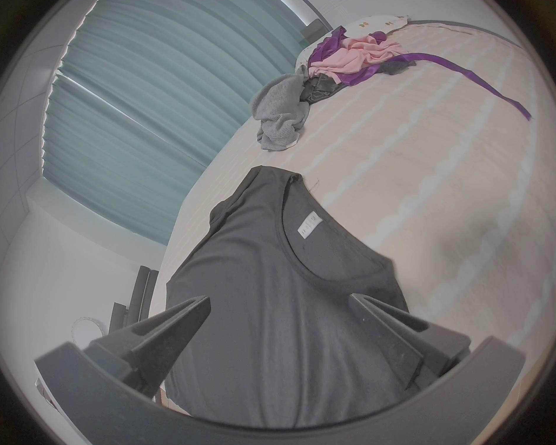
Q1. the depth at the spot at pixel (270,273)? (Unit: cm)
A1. 19.1 centimeters.

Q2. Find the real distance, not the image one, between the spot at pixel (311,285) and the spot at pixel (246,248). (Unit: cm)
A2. 13.4 centimeters.

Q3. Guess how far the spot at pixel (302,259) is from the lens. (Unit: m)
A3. 0.171 meters.

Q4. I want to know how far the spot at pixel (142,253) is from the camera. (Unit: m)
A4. 1.908 meters.

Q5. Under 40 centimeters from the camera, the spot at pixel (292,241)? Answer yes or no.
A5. Yes.

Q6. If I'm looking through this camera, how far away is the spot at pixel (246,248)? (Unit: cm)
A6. 24.8 centimeters.

